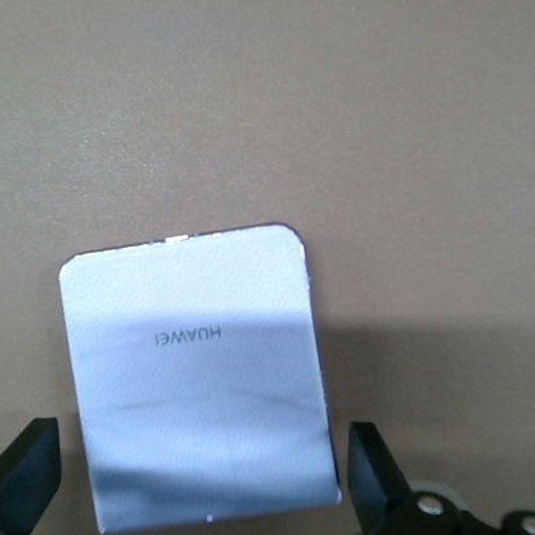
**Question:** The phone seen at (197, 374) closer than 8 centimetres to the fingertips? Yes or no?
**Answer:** Yes.

